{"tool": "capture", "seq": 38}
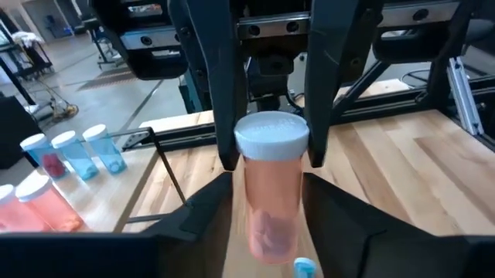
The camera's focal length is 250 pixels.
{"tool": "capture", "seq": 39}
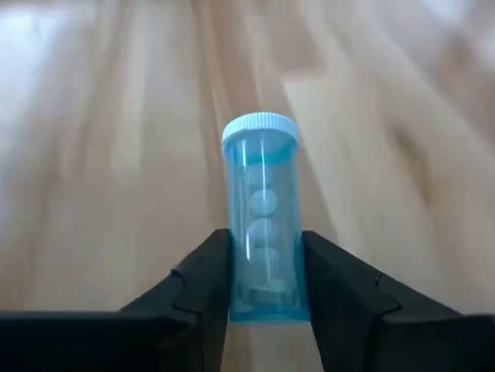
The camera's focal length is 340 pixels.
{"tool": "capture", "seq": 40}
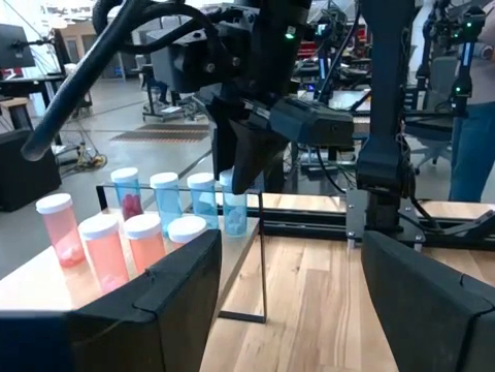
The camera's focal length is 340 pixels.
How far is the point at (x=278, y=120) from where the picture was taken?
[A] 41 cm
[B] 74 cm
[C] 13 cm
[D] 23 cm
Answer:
[D]
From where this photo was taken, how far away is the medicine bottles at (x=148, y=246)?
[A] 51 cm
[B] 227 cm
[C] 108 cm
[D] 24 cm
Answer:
[D]
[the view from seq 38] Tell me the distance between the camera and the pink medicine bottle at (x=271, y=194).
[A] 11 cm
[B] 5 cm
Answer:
[A]
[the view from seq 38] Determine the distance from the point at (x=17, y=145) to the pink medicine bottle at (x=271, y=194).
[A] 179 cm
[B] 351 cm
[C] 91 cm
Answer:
[B]
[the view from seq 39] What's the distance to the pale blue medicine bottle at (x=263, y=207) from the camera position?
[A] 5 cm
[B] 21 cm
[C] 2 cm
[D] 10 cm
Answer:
[D]
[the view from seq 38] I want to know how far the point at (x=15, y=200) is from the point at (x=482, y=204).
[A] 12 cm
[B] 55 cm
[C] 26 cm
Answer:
[B]
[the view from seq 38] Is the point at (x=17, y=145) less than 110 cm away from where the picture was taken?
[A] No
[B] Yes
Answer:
[A]
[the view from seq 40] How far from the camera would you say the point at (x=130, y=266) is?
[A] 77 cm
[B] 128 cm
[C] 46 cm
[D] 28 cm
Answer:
[D]
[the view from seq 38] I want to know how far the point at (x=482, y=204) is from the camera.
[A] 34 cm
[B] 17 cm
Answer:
[A]
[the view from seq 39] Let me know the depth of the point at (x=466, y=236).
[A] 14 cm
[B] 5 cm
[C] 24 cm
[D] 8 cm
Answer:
[A]
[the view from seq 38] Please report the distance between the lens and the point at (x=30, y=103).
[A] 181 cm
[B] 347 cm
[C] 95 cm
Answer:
[B]
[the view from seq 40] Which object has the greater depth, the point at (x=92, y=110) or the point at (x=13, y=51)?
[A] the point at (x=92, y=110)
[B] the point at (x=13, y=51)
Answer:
[A]
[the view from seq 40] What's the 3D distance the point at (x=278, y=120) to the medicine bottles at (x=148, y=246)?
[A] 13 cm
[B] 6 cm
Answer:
[A]
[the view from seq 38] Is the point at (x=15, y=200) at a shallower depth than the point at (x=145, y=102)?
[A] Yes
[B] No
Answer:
[A]
